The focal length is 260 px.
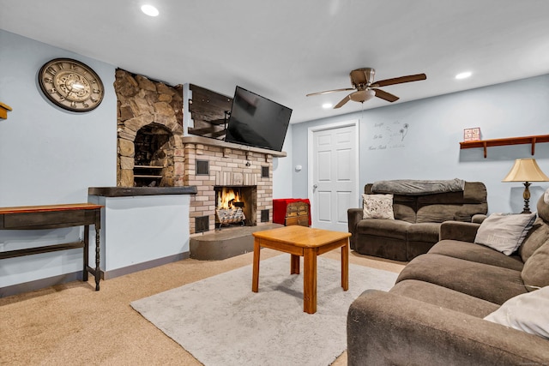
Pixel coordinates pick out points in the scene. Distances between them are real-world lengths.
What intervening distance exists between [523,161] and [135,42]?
429 cm

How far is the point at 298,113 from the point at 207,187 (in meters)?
2.31

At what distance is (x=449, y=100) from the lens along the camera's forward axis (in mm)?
3873

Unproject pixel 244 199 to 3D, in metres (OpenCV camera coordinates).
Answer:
(-0.52, 0.28, 4.60)

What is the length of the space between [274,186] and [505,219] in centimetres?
376

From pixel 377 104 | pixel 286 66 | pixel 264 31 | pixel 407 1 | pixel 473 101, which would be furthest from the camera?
pixel 377 104

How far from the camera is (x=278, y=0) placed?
1.92 meters

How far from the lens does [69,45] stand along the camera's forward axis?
2547 mm

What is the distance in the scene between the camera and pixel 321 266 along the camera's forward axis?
10.0ft

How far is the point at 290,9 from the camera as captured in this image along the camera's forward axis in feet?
6.59

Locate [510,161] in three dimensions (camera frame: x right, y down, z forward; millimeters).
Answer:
(3082, -280, 3445)

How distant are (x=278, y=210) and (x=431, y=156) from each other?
8.51ft

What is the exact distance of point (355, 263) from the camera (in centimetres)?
317

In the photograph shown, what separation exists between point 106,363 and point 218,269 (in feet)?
5.13

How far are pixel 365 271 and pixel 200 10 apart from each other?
2885 mm

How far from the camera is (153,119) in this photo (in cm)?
329

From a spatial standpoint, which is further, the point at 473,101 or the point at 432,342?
the point at 473,101

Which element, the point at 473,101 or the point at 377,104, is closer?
the point at 473,101

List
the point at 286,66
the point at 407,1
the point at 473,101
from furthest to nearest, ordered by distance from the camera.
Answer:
the point at 473,101 → the point at 286,66 → the point at 407,1

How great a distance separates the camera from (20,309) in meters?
2.02

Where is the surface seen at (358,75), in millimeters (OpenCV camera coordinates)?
(960, -1241, 3033)

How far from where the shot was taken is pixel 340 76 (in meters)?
3.31

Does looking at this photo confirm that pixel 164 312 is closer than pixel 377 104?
Yes
